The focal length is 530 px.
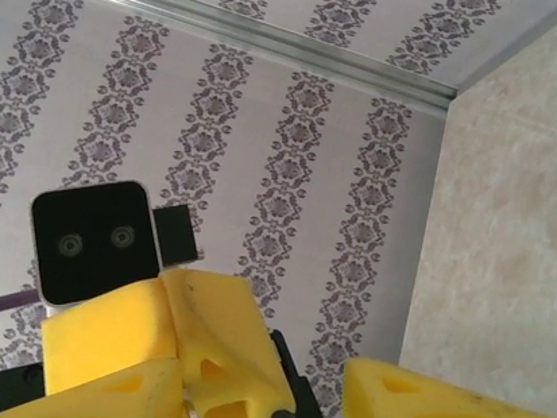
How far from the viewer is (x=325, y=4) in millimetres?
711

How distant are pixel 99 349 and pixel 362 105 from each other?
0.771 metres

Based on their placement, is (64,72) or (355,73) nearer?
(64,72)

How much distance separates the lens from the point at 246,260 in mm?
762

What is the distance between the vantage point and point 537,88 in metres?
0.573

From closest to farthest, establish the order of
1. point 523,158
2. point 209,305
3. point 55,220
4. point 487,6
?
point 209,305, point 55,220, point 523,158, point 487,6

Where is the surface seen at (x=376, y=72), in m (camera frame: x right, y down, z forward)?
(0.153, -0.214, 0.824)

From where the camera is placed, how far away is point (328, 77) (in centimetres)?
83.0

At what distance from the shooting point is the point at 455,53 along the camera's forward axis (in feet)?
2.430

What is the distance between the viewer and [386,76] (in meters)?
0.825

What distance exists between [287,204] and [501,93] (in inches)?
12.68

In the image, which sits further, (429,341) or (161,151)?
(161,151)

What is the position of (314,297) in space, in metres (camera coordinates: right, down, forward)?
(0.052, 0.126, 0.772)

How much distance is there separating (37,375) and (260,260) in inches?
23.92

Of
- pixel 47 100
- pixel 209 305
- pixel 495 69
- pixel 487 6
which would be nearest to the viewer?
pixel 209 305

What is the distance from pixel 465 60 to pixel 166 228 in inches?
26.20

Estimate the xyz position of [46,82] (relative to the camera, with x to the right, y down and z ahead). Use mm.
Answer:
(-336, -182, 746)

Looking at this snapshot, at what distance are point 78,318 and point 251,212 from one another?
66.3 centimetres

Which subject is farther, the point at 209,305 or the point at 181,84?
the point at 181,84

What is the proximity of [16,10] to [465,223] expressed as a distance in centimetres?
69.4

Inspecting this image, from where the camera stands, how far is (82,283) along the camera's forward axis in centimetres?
18.4

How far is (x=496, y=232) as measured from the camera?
22.50 inches

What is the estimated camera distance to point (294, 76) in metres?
0.821
